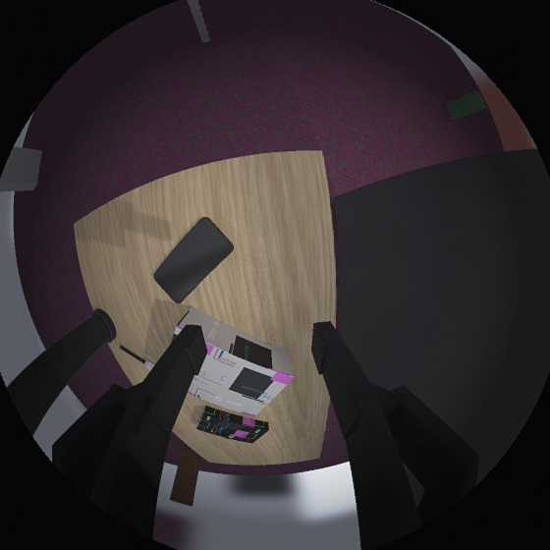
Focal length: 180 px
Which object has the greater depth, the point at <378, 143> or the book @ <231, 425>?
The point at <378, 143> is further away.
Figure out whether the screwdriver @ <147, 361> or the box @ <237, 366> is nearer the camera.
Looks like the box.
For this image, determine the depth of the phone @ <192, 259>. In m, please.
Close to 0.269 metres.
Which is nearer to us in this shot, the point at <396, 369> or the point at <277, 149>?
Closer: the point at <396, 369>
